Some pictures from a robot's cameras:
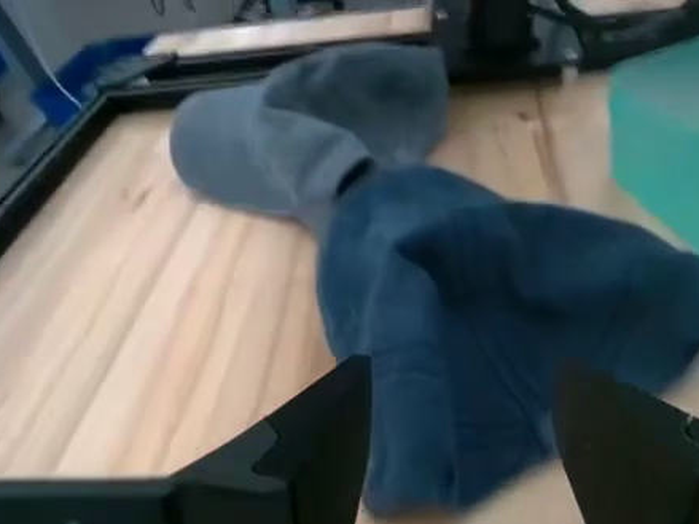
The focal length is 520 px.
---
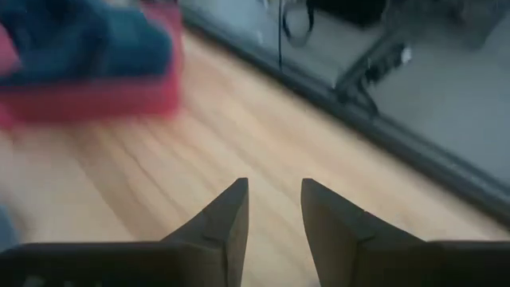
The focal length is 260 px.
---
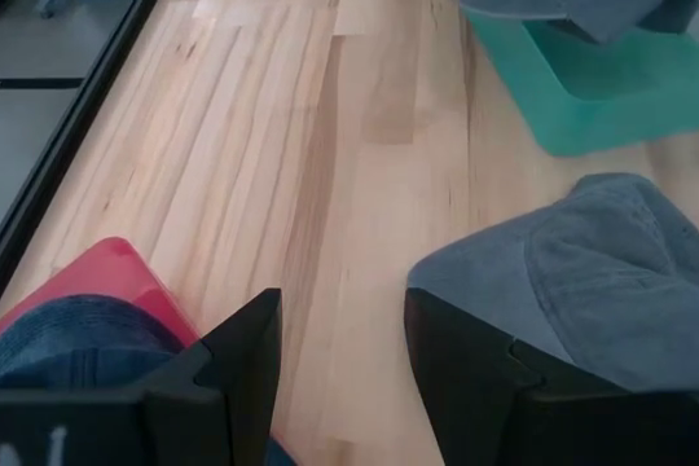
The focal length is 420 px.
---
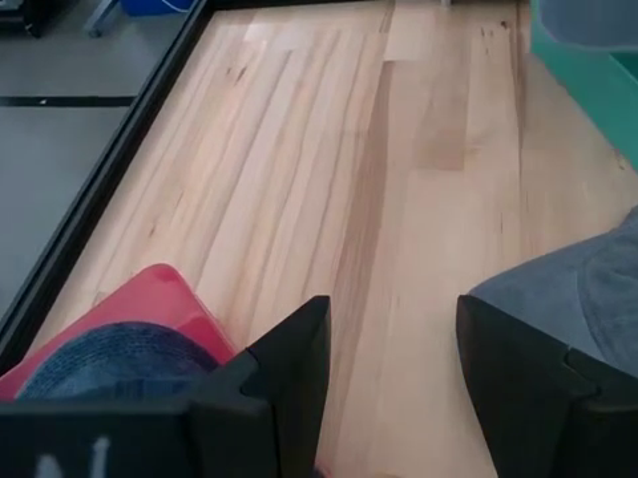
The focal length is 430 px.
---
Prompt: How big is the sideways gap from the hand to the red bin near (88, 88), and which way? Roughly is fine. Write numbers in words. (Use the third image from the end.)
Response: Left by one hundred ninety-nine millimetres.

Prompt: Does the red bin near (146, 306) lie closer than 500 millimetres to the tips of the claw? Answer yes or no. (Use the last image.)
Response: Yes.

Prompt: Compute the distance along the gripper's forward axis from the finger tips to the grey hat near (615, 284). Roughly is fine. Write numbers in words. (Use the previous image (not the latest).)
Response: One hundred sixteen millimetres.

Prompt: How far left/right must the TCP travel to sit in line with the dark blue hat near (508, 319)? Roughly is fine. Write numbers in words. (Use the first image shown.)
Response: Right by thirty-four millimetres.

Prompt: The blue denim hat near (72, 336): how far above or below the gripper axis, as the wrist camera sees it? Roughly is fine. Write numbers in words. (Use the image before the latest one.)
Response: Down by eighty-one millimetres.

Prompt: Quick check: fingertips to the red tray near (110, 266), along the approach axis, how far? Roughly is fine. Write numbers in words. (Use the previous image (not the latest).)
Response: One hundred sixty-four millimetres.

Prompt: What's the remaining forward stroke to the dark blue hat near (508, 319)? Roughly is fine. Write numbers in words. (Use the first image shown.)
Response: One hundred thirty-five millimetres.

